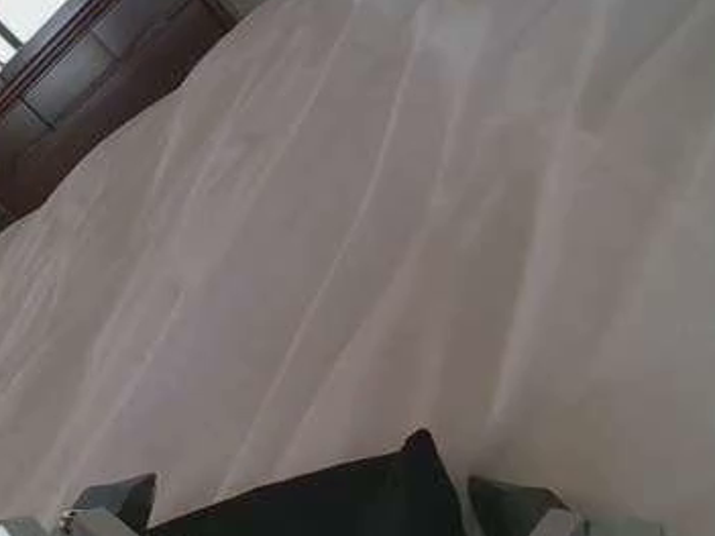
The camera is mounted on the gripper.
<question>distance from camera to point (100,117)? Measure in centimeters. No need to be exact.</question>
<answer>~285 cm</answer>
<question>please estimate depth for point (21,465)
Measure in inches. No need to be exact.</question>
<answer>~17 in</answer>
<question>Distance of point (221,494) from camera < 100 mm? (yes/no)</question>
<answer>no</answer>
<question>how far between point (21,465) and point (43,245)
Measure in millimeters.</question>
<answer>~573 mm</answer>
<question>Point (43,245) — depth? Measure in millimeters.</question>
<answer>~961 mm</answer>
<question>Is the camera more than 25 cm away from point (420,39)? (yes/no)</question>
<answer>yes</answer>
